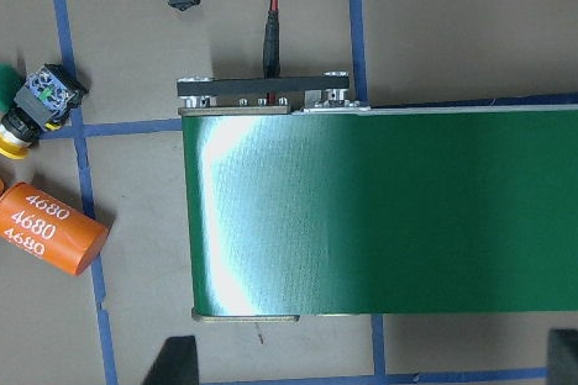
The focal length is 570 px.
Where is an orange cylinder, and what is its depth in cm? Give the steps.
Location: (38, 223)
Edges: (32, 254), (61, 203)
Span in pixels = √((61 - 32)² + (254 - 203)²) = 59 px
True span ≈ 4.6 cm
Distance = focal length × true span / span in pixels = 570 × 4.6 / 59 = 44.4 cm
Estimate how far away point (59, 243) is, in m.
0.456
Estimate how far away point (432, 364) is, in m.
0.499
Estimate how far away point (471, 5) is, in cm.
45.5
